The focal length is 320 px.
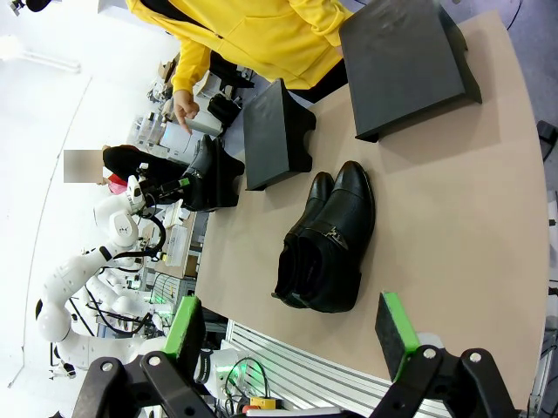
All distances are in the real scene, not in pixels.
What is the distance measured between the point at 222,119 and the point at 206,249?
3397mm

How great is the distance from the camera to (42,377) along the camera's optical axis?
3.459 m

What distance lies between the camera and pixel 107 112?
14.460 feet

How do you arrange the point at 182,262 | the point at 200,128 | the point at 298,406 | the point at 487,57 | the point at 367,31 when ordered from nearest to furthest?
1. the point at 487,57
2. the point at 367,31
3. the point at 298,406
4. the point at 182,262
5. the point at 200,128

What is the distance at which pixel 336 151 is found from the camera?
66.6cm

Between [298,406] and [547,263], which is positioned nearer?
[547,263]

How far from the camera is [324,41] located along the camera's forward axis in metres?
0.758

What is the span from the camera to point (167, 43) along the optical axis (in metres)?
3.784

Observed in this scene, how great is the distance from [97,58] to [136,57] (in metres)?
0.639

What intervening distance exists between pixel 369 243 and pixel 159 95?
4668 millimetres

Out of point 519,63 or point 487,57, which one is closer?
point 519,63

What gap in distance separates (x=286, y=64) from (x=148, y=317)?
1.987m

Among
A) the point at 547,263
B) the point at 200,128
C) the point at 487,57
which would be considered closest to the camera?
the point at 547,263

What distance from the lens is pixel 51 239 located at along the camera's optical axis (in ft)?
13.099

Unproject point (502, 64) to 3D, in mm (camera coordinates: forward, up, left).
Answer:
(349, 223, -331)

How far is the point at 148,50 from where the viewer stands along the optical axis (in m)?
3.830

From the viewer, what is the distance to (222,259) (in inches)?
41.75

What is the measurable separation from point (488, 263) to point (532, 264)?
6.1 cm

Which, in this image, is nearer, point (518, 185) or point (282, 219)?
point (518, 185)

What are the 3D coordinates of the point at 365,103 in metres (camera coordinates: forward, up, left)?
(0.500, 0.189, -0.145)

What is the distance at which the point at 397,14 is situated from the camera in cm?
42.6

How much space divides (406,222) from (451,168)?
0.357ft

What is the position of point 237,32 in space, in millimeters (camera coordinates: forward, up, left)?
(729, 477, 110)
